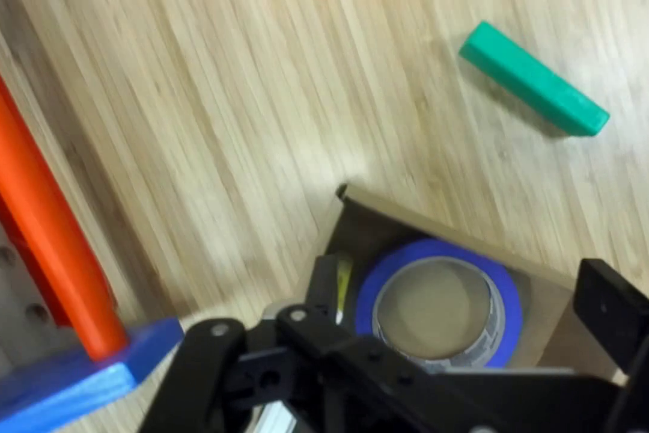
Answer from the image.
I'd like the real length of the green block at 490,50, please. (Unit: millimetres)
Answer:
90 millimetres or so.
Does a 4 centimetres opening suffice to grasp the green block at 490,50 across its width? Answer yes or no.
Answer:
yes
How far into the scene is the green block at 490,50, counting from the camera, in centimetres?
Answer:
About 24 centimetres from the camera.
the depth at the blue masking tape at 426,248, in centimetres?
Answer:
The blue masking tape at 426,248 sits about 27 centimetres away.
